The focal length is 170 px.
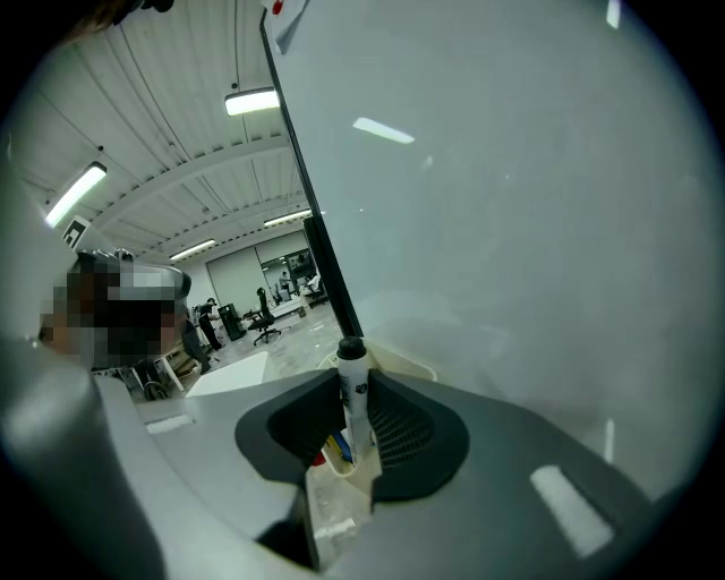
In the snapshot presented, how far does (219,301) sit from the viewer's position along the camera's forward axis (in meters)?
3.496

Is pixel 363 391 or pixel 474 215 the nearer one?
pixel 474 215

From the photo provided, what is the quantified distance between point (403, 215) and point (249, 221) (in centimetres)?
420.4

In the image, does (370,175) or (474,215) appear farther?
(370,175)

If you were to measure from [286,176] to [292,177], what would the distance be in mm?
149

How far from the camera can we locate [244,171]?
195.0cm

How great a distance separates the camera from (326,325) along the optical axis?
10.157ft

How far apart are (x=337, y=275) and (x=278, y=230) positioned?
4.487 meters

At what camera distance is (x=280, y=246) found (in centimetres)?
395.0

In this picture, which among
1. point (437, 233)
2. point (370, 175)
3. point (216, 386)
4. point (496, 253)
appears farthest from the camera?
point (216, 386)

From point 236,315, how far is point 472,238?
16.751ft

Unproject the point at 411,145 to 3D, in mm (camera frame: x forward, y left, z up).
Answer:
(72, -26, 73)

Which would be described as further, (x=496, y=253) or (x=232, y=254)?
(x=232, y=254)

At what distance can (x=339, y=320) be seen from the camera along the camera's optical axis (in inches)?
9.25

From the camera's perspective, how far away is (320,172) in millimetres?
156

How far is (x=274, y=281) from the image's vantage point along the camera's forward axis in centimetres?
399.8

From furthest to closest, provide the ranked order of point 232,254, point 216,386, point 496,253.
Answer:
1. point 232,254
2. point 216,386
3. point 496,253

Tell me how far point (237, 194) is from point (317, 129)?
342.8 cm

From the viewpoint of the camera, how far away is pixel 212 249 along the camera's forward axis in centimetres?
328.8

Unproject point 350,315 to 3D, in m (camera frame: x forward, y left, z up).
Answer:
(0.224, 0.015, -0.038)

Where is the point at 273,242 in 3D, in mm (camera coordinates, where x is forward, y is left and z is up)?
(3863, 2160, 1077)

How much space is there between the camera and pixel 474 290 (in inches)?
3.05

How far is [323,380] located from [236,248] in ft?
15.354
